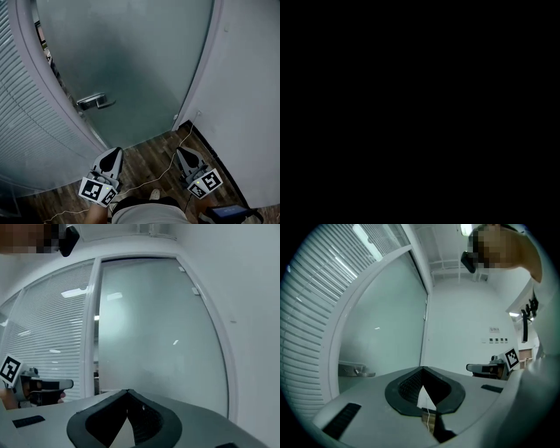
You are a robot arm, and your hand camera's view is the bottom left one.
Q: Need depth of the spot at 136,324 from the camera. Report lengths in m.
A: The camera is 0.626 m from the spot at 136,324.
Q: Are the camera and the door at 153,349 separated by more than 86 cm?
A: no
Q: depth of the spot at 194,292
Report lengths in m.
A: Its depth is about 0.837 m.
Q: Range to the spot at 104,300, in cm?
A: 68.0 cm.
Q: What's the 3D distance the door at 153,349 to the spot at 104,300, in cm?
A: Best guess: 51.6 cm.
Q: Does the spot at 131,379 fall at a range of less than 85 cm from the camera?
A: yes
